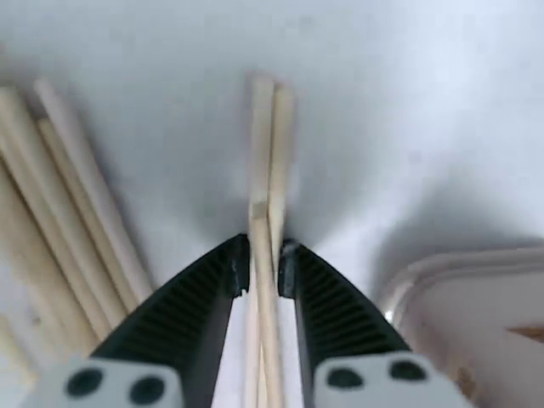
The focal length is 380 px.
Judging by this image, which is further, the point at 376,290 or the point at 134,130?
the point at 376,290

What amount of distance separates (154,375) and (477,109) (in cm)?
10.5

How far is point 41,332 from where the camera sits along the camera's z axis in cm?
13.1

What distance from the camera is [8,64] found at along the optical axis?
9.9cm

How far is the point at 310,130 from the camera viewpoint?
109mm

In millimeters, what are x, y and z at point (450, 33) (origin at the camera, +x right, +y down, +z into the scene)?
(44, -45, 101)

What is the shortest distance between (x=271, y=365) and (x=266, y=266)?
0.132 ft

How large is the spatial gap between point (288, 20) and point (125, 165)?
0.196 ft

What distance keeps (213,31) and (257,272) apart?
70 mm

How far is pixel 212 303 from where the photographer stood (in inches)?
3.92

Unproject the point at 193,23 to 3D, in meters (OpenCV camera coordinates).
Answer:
(-0.022, -0.046, 0.097)

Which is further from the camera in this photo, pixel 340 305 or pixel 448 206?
pixel 448 206

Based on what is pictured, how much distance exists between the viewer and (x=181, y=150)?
0.358 feet

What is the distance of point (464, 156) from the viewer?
113mm

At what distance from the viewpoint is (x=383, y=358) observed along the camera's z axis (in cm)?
7.9

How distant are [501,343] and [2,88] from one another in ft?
0.454

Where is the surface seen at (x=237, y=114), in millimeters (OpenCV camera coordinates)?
(-12, -25, 106)

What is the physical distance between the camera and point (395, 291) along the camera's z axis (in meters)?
0.126

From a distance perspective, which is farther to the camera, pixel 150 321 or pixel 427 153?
pixel 427 153

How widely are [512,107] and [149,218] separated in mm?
110

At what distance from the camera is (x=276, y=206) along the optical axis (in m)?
0.115
